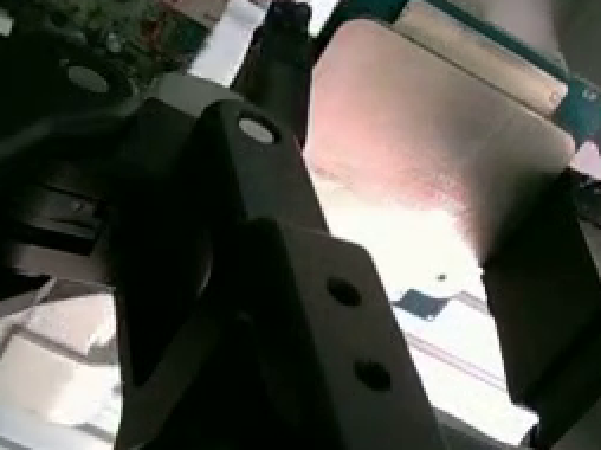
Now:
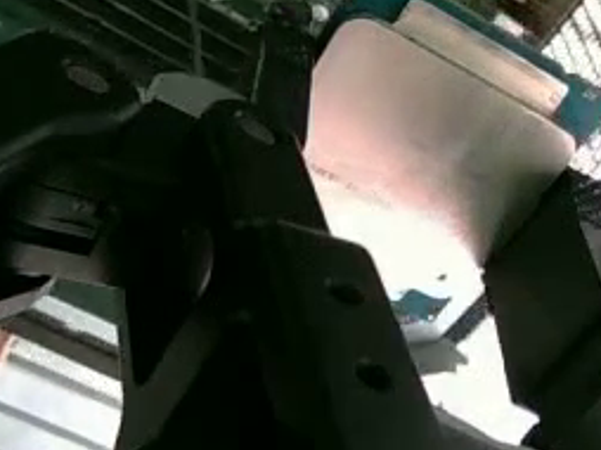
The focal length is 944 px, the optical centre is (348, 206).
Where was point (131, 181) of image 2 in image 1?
on the gripper
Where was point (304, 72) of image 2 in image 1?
on the gripper
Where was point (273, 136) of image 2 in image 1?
on the gripper
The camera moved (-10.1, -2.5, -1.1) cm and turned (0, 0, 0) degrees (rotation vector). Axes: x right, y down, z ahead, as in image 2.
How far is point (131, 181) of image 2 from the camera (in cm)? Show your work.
Same point in image 1: it moves with the camera, so can't triangulate
Depth by eye ≈ 10.2 cm
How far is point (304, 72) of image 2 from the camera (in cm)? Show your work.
Same point in image 1: it moves with the camera, so can't triangulate
Depth by eye ≈ 13.1 cm
